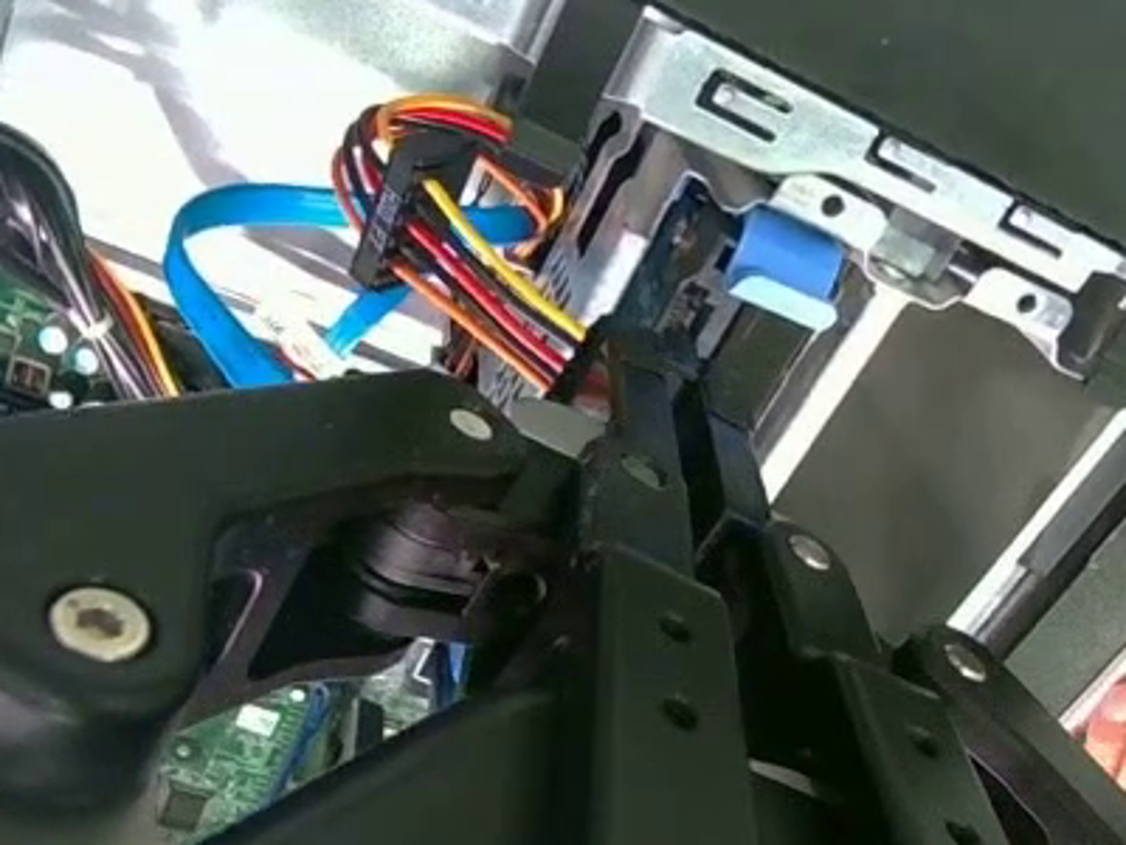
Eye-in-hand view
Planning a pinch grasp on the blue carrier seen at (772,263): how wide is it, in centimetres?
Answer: approx. 1.7 centimetres
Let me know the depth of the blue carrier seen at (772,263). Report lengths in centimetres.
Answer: approx. 16.4 centimetres
